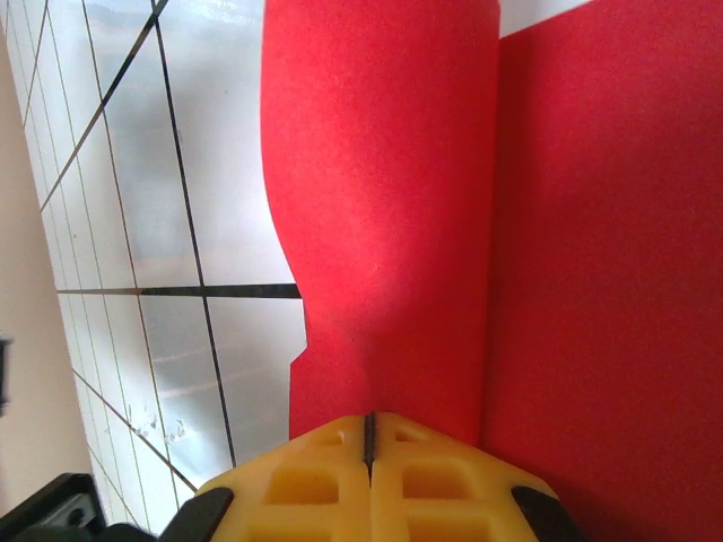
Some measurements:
Using depth, how far is the tiled table located at (170, 169) from the paper located at (385, 225)?
[a] 39.0 centimeters
[b] 22.4 centimeters
[c] 12.9 centimeters
[c]
Check whether the tiled table located at (170, 169) lies at a greater depth than the point at (482, 204).
[a] No
[b] Yes
[b]
which one is more distant the point at (186, 250) or the paper located at (385, 225)
[a] the paper located at (385, 225)
[b] the point at (186, 250)
[b]
